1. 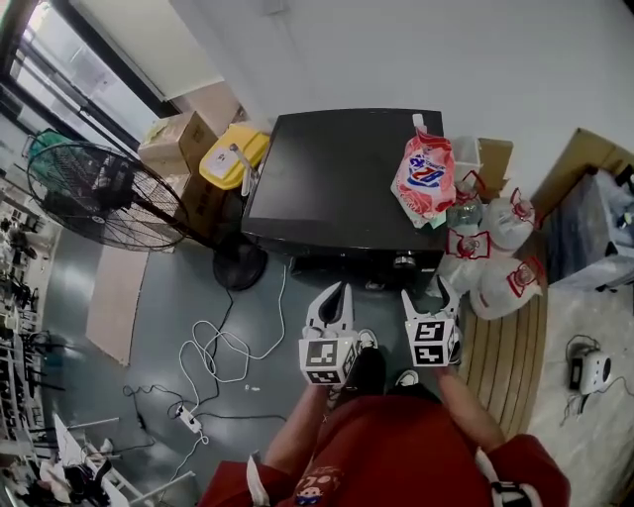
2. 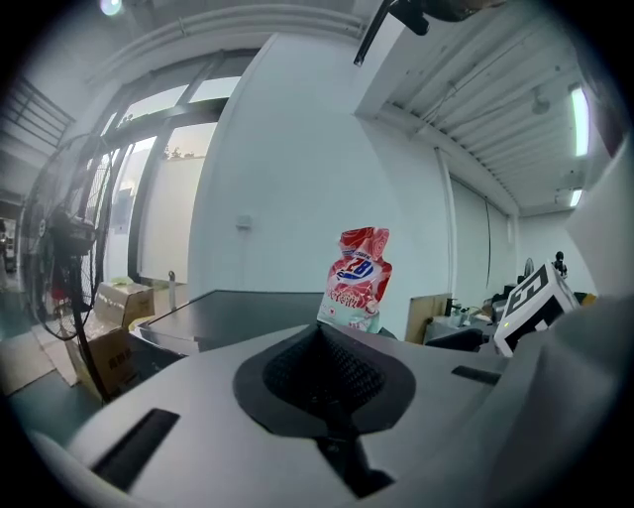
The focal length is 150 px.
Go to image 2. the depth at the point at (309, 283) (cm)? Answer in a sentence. The image puts the point at (309, 283) at a depth of 100.6 centimeters.
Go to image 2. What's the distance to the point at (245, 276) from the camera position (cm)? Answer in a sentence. The distance between the camera and the point at (245, 276) comes out to 92.2 centimeters.
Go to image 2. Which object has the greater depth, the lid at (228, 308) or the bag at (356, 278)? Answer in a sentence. Between the lid at (228, 308) and the bag at (356, 278), the object deeper in the scene is the lid.
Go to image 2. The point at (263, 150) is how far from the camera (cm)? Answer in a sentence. From where the picture was taken, the point at (263, 150) is about 95.8 centimeters away.
